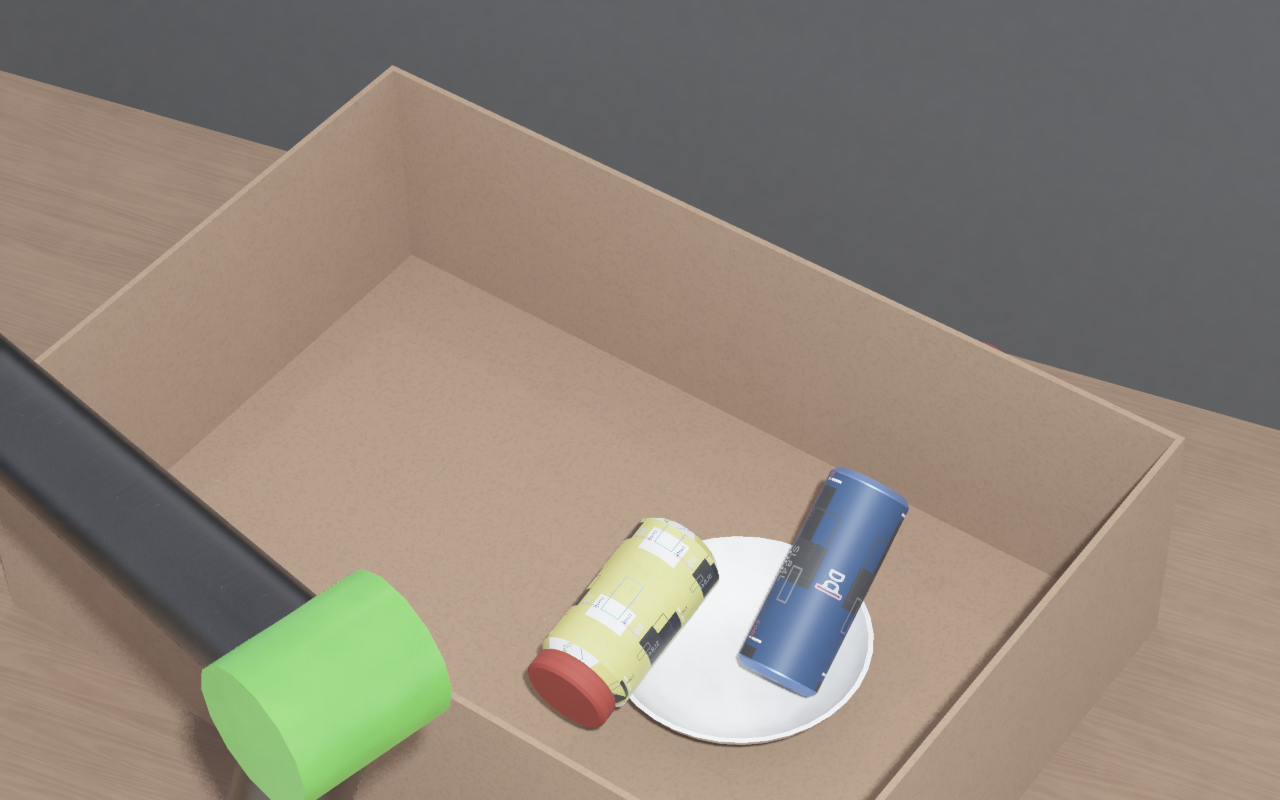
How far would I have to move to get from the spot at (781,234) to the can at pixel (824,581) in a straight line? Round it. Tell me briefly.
The distance is about 0.7 metres.
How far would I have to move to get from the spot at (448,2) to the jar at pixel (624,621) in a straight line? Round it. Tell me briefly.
The distance is about 0.8 metres.
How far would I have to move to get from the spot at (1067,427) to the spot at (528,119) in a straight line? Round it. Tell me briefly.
The distance is about 0.8 metres.
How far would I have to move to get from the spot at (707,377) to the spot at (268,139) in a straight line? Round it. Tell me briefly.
The distance is about 0.7 metres.
